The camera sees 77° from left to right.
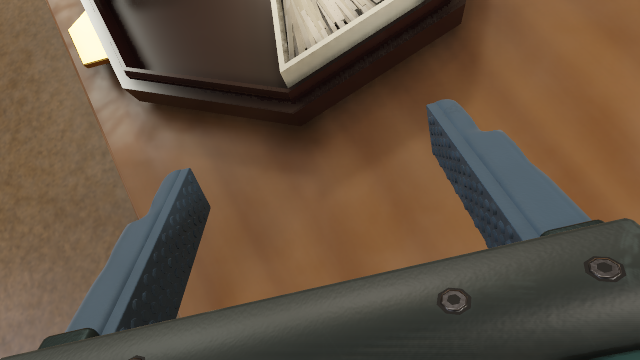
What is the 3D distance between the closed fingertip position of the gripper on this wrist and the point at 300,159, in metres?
0.095

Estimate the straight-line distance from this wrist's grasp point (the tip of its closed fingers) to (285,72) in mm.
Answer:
81

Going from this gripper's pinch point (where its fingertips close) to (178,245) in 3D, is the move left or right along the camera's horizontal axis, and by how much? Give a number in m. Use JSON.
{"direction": "left", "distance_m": 0.041}

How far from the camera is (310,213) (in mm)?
236

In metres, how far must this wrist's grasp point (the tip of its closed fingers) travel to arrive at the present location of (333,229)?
0.087

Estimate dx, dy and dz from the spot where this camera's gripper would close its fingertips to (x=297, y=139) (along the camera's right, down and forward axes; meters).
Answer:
(-0.011, -0.017, 0.099)

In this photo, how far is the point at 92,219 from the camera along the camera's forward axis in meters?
1.185

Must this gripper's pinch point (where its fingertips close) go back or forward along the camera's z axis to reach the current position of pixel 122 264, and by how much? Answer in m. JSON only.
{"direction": "back", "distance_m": 0.043}

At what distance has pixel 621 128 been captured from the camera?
0.714 feet

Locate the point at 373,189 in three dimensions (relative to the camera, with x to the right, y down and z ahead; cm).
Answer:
(3.1, 0.5, 23.3)

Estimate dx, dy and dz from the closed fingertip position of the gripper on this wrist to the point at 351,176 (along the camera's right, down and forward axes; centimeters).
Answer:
(2.2, 0.6, 8.5)

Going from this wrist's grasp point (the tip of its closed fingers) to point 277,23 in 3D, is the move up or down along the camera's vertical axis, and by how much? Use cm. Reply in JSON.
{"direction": "up", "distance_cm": 7.8}

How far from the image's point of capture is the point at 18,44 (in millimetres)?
1443

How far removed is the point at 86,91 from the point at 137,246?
22.9 centimetres

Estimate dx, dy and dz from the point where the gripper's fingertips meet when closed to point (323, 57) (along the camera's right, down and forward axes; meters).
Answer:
(0.005, -0.059, 0.069)

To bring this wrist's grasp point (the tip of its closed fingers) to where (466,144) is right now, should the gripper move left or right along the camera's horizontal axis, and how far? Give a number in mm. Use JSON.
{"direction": "right", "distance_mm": 45}

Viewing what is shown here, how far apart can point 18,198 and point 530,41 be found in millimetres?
1475

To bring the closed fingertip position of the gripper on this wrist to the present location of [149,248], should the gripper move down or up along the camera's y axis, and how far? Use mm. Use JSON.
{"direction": "down", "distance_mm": 27}

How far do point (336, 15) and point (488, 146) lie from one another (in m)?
0.153

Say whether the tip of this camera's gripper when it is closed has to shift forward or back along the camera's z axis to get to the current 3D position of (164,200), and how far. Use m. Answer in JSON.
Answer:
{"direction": "back", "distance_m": 0.018}
